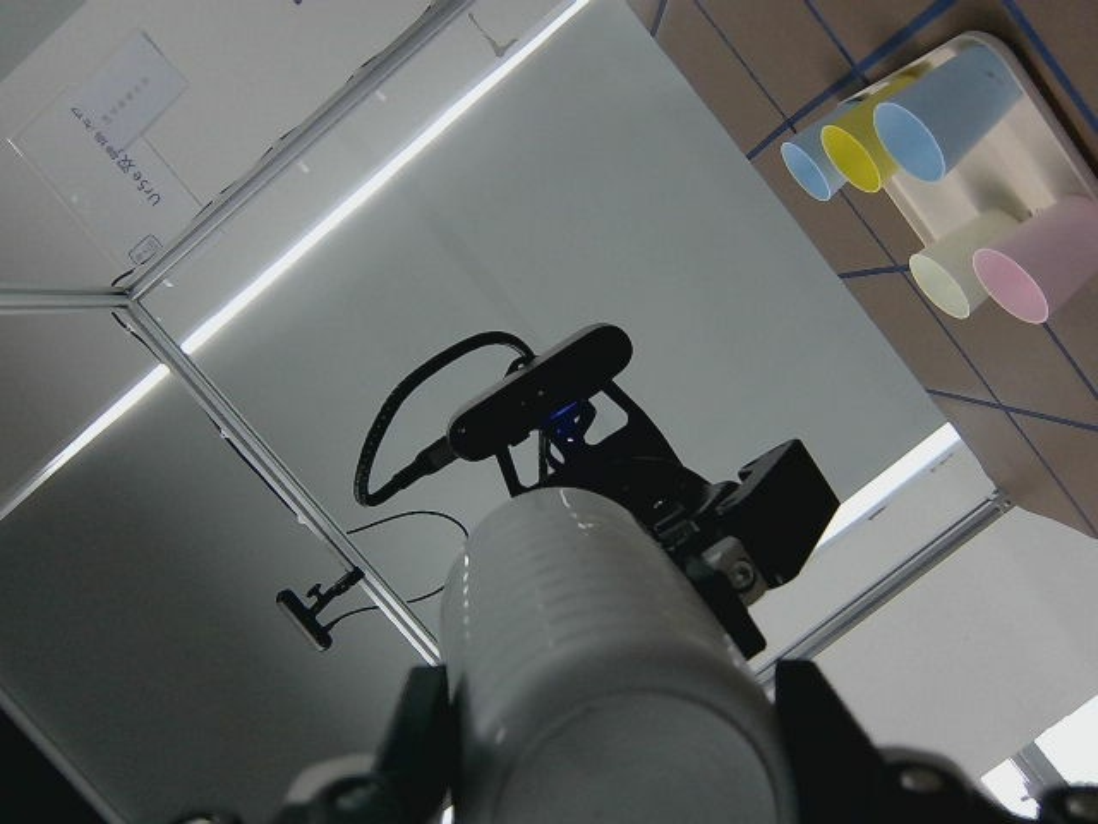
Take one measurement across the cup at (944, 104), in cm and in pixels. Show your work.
Physical size: about 6.4 cm
Edge pixels: (919, 79), (980, 140)
Apparent size = sqrt((980 - 919)^2 + (140 - 79)^2) = 86 px
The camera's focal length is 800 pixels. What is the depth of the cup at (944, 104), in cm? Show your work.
Depth = focal length * physical size / apparent size = 800 * 6.4 / 86 = 59.5 cm
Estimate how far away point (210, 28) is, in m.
2.328
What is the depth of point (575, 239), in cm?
240.7
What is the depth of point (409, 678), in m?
0.139
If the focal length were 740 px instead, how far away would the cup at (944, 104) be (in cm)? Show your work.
Depth = focal length * physical size / apparent size = 740 * 6.4 / 86 = 55.1 cm
